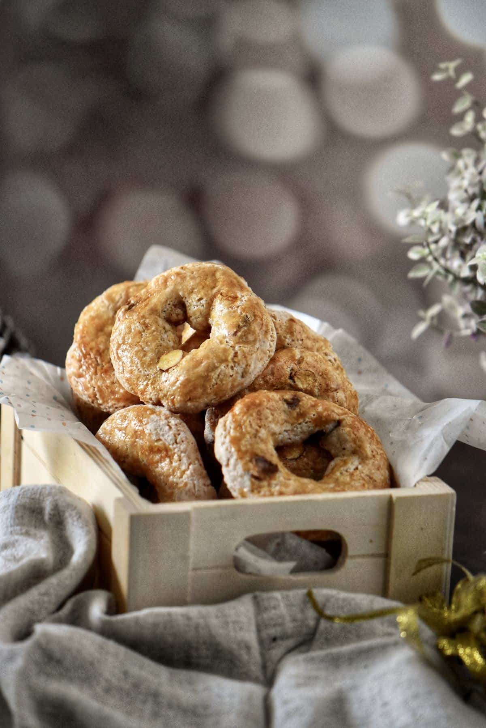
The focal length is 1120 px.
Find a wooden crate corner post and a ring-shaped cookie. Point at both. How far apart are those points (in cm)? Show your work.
Wooden crate corner post: at (420, 539), depth ≈ 50.2 cm
Ring-shaped cookie: at (291, 427), depth ≈ 52.0 cm
Difference in the image plane ≈ 7.5 cm
Depth difference = 52.0 - 50.2 = 1.8 cm
Straight-line distance = √(difference in the image plane² + depth difference²) = √(7.5² + 1.8²) = 7.7 cm
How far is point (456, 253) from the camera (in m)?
0.75
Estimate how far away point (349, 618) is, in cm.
46.1
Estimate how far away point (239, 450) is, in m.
0.50
